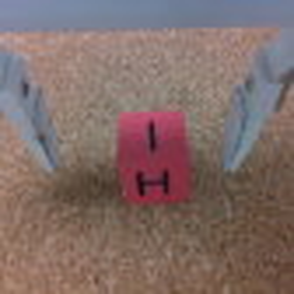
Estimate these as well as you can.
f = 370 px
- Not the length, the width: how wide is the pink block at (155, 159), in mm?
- I'd put it at 31 mm.
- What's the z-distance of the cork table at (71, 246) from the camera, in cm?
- 18.6 cm, roughly.
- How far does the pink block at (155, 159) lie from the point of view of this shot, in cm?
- I'd estimate 16.2 cm.
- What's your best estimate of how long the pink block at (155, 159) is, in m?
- Approximately 0.044 m.
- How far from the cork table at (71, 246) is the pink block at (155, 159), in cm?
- Around 6.6 cm.
